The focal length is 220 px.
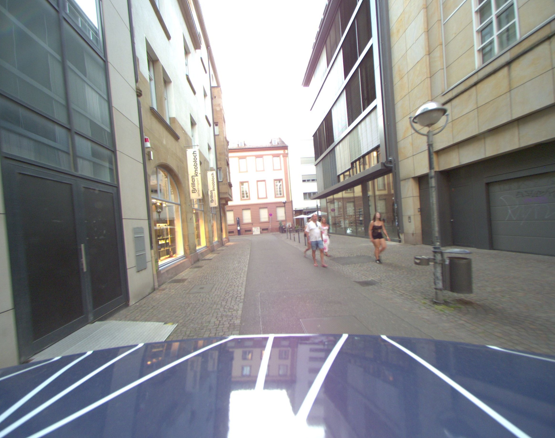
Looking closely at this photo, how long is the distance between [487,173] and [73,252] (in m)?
11.1

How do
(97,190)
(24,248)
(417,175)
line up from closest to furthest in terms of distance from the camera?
(24,248)
(97,190)
(417,175)

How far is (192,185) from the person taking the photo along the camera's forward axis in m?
9.21

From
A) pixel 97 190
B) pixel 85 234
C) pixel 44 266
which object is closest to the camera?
pixel 44 266

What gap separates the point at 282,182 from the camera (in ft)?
115

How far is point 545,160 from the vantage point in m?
6.02

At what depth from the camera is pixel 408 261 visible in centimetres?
766

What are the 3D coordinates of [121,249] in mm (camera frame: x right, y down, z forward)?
(-3075, 601, 4190)

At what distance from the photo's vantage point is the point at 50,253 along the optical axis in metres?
2.75

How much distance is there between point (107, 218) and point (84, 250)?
76 centimetres

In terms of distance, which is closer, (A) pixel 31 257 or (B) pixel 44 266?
(A) pixel 31 257

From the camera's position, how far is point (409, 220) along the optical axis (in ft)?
34.1

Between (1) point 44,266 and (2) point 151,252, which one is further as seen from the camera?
(2) point 151,252

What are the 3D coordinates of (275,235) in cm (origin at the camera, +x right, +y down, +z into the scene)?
(-32, 213, 2696)

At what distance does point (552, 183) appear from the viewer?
6.03 m

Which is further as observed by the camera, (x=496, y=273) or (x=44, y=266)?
(x=496, y=273)

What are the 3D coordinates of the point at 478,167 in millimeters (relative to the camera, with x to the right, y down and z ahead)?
(6988, -1771, 7826)

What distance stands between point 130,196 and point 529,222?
10744mm

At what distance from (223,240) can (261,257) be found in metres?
7.01

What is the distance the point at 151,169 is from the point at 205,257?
6190 mm

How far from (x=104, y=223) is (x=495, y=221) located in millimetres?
11011

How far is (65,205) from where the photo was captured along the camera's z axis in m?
3.06

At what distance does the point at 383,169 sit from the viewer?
1107 cm
